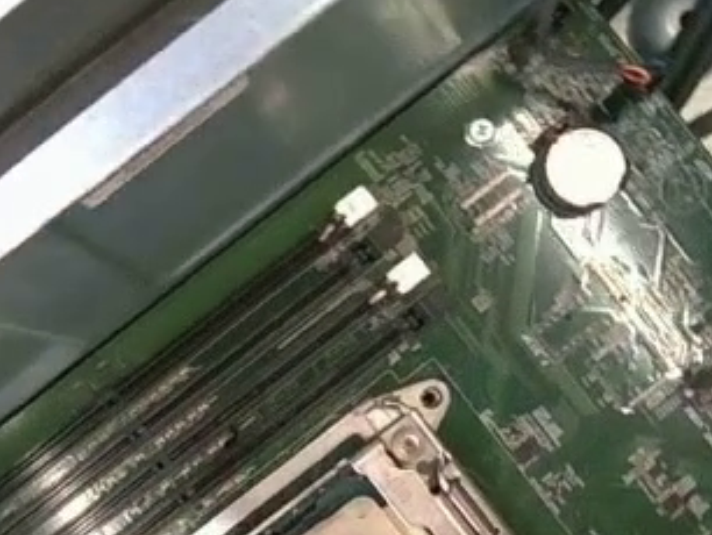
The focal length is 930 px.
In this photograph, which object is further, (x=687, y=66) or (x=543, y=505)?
(x=687, y=66)

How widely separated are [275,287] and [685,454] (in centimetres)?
11.5

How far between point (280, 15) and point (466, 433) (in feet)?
0.539

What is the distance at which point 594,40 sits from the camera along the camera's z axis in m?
0.253

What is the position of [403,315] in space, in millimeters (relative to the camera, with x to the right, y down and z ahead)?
(12, 12, 232)

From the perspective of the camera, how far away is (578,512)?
24.0 centimetres

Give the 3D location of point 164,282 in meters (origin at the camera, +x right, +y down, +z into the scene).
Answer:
(-0.047, 0.004, 0.224)

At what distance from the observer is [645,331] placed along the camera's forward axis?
0.247 m

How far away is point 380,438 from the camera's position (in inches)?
9.14

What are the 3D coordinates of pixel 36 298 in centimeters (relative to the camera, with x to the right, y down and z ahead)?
(-5.6, 0.5, 15.8)

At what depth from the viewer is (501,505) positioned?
9.38 inches

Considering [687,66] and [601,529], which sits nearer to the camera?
[601,529]

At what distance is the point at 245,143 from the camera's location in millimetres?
169

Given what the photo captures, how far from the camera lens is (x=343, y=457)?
0.766 ft

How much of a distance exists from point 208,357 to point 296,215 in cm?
4.3

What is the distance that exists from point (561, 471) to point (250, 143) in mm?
126

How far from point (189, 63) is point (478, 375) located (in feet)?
0.536

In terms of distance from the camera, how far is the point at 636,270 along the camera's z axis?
24.8cm

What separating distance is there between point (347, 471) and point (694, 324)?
9.8 centimetres

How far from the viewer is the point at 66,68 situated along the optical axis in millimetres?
91
